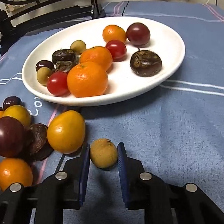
The white oval plate located at <165, 49> or the yellow-orange citrus located at <66, 132>: which one is nearer the camera? the yellow-orange citrus
Please work out how wide the yellow-orange citrus located at <66, 132> is. [cm] Roughly is fine. Say it as you would aloud. four centimetres
Which is farther from the spot the photo was taken from, the dark purple plum located at <7, 137> or the brown passion fruit located at <38, 142>? the brown passion fruit
